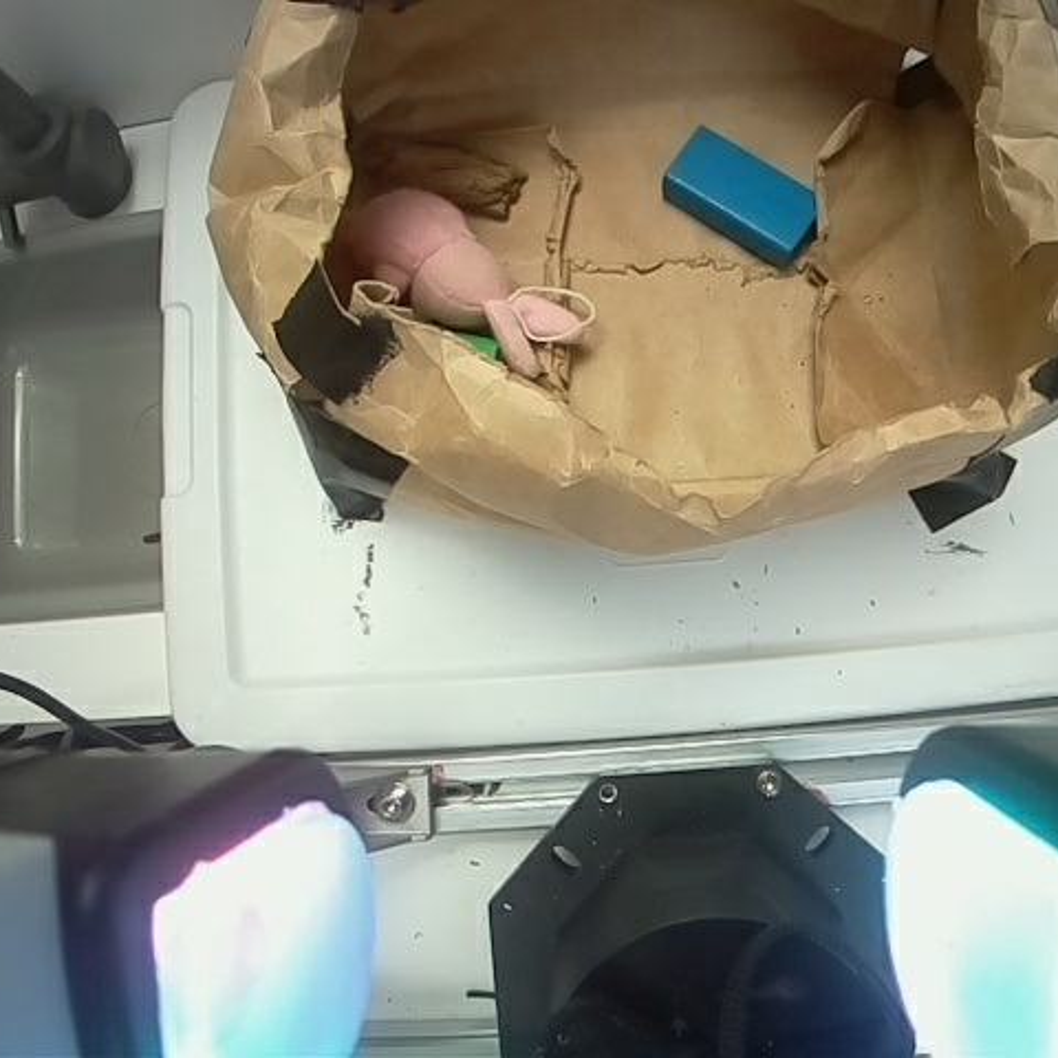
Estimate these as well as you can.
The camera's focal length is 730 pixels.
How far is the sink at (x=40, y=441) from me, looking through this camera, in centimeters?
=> 38.3 cm
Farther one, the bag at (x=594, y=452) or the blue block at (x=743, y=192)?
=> The blue block
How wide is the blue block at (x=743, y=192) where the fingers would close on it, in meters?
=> 0.034 m
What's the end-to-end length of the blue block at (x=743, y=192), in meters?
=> 0.064 m
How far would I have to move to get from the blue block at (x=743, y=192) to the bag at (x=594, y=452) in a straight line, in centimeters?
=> 17.6 cm
